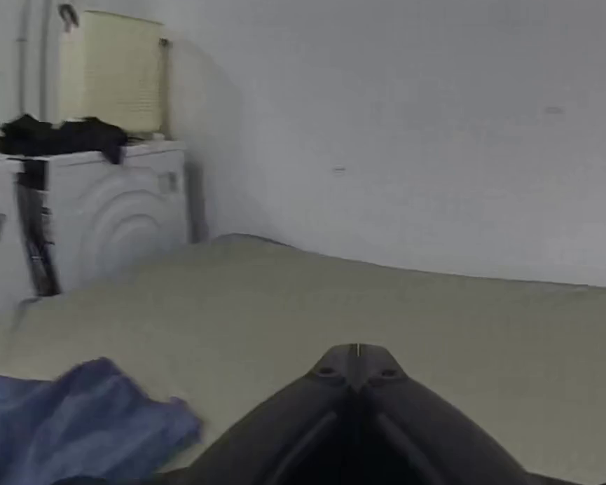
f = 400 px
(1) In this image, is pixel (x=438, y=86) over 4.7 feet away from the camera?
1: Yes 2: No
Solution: 2
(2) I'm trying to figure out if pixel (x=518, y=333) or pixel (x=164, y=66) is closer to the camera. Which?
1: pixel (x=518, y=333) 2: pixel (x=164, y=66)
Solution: 1
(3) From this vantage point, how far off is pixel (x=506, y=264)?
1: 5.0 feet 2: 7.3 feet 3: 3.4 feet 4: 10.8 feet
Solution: 3
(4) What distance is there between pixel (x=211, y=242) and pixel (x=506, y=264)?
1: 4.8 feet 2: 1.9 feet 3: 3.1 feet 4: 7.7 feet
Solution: 3
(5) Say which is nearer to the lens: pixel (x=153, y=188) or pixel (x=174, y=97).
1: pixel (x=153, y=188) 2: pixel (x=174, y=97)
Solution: 1
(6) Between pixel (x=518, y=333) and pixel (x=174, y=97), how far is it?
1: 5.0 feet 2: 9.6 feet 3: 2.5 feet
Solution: 1
